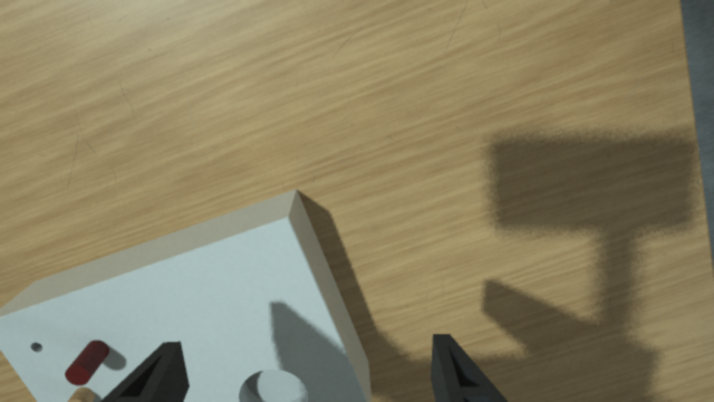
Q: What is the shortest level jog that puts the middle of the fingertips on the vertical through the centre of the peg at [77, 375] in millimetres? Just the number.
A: 88
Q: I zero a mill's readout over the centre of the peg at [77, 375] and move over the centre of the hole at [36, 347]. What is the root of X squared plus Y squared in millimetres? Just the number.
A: 23
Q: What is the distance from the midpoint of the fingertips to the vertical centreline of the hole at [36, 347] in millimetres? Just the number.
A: 110
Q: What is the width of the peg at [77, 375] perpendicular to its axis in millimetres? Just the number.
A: 8
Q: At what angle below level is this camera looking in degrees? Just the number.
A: 71
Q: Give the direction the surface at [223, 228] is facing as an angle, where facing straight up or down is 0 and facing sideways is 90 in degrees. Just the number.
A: 90
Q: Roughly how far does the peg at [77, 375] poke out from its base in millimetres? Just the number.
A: 15
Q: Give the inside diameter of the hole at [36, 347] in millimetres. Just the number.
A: 4
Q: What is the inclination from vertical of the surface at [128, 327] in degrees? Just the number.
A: 90
